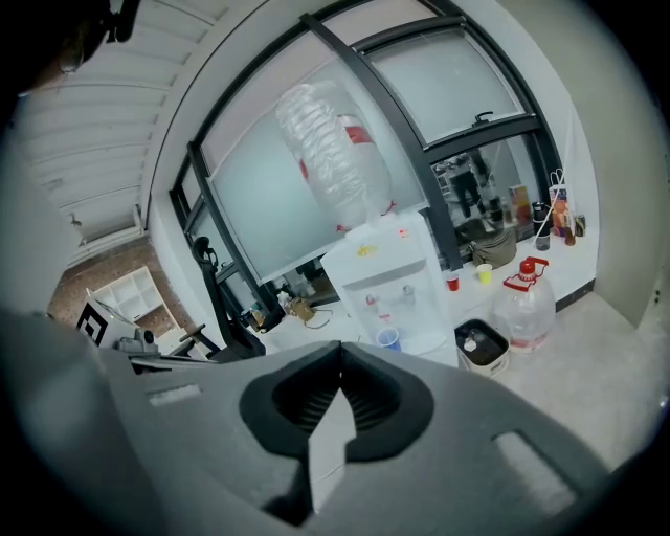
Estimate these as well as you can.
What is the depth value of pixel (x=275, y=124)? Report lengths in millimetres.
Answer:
912
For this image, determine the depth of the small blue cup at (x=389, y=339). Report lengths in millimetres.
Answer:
473
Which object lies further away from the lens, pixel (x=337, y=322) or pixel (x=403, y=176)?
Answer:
pixel (x=337, y=322)
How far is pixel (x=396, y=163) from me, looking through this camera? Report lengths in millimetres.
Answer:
799
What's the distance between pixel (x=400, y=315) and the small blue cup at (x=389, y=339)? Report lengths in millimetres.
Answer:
87
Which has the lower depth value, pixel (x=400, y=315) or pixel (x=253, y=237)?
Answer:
pixel (x=400, y=315)
